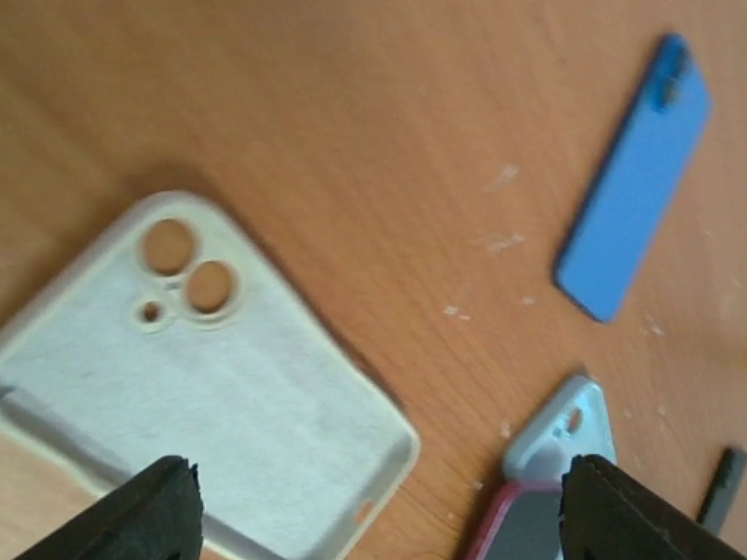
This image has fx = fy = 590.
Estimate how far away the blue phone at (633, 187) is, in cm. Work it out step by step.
True size ≈ 14.6 cm
Endpoints: (578, 305), (693, 61)
Apparent size = √((693 − 578)² + (305 − 61)²) = 270 px
Distance from the camera = focal length × true size ÷ apparent size = 590 × 14.6 ÷ 270 = 31.9 cm
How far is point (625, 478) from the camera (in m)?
0.080
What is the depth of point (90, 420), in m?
0.162
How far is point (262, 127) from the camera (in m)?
0.173
